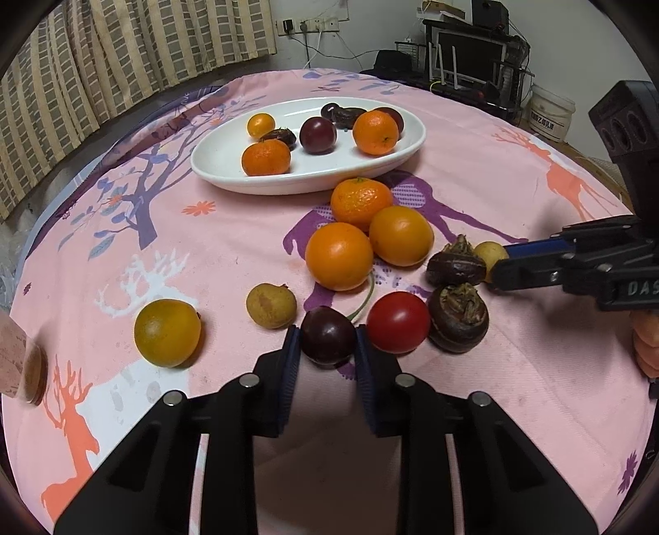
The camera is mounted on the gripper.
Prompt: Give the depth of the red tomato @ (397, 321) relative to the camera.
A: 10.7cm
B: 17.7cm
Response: A

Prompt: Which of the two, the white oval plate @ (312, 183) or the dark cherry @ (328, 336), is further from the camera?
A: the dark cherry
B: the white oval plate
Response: B

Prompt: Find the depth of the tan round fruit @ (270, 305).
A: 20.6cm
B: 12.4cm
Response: B

